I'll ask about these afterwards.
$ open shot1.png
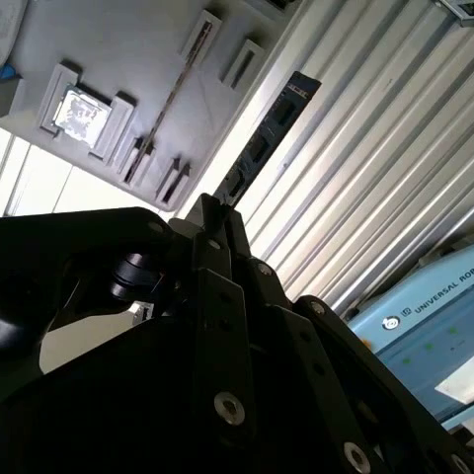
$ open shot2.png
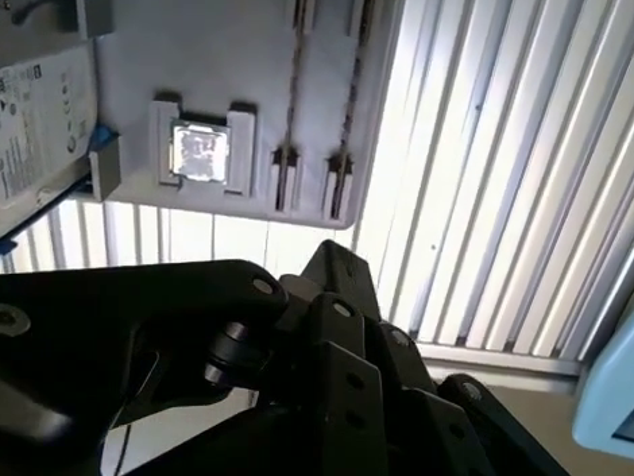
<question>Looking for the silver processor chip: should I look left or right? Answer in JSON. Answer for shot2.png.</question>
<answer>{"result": "left"}</answer>
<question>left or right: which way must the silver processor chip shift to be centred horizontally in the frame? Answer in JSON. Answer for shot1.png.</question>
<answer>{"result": "right"}</answer>
